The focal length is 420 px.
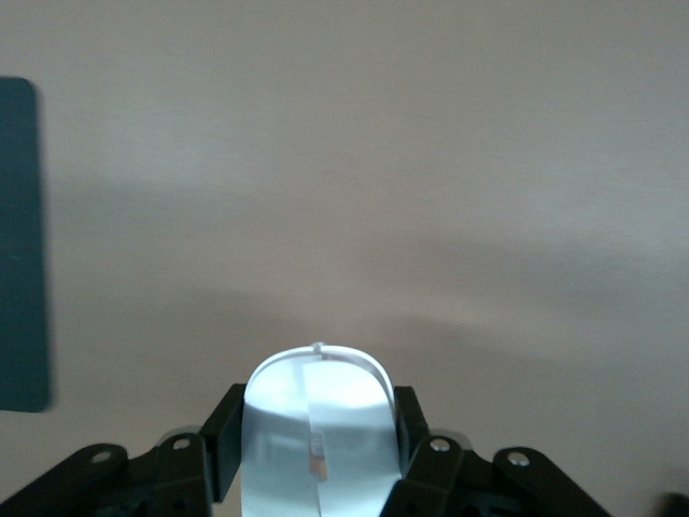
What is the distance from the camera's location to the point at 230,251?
0.818 feet

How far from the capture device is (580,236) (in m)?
0.240

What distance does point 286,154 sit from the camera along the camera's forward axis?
241 mm

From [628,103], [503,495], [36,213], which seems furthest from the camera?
[36,213]

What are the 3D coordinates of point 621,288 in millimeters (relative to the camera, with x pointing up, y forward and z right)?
(-15, 243, 160)

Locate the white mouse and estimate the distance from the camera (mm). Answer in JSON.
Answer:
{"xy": [319, 393], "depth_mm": 134}

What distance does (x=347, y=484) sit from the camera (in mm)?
132

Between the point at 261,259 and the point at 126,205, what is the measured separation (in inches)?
3.43

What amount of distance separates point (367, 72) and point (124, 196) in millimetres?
160

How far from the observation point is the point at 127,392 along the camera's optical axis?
0.264 meters

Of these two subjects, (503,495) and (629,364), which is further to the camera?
(629,364)

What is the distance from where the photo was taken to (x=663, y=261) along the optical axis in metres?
0.240

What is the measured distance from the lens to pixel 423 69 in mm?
232

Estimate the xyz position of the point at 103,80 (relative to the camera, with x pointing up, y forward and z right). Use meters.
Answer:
(0.106, 0.240, -0.142)

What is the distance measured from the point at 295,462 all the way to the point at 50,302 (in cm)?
21.4

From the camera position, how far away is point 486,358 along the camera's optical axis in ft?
0.824

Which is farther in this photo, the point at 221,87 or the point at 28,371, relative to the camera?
the point at 28,371

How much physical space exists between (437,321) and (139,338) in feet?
0.605
